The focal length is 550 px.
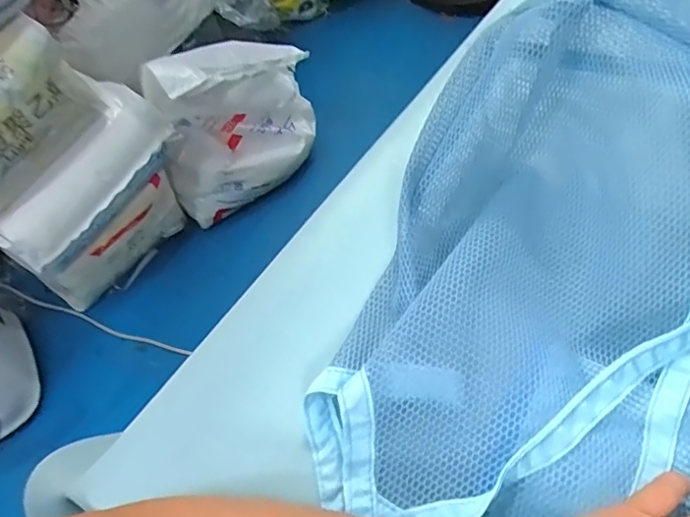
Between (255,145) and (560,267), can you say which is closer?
(560,267)

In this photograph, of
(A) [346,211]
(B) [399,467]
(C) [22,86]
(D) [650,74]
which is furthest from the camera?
(C) [22,86]

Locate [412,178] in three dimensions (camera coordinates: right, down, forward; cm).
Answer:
(4.6, -5.5, 37.6)

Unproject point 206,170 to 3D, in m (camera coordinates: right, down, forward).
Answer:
(-0.304, -0.194, 1.214)

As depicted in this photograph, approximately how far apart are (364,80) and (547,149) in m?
1.565

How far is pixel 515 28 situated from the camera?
0.368 meters

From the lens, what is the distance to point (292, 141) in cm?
130.6

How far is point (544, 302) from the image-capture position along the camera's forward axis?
36.1 centimetres

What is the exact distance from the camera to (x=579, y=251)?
0.369 metres

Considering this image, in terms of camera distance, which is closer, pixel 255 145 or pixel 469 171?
pixel 469 171

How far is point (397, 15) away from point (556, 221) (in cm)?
161.7

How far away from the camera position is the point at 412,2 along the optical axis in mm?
1795

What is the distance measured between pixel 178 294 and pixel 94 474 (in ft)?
3.430

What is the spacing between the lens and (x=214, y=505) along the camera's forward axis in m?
0.258

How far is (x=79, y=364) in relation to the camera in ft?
3.576

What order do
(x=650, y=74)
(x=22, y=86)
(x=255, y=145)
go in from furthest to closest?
(x=255, y=145), (x=22, y=86), (x=650, y=74)

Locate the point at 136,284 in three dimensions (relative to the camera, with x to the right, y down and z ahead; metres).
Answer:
(-0.464, 0.058, 1.223)

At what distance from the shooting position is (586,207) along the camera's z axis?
0.373m

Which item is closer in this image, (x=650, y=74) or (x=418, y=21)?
(x=650, y=74)

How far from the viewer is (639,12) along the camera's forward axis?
14.09 inches

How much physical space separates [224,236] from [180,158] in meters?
0.281

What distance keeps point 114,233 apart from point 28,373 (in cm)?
30.5

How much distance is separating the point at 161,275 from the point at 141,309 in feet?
0.298
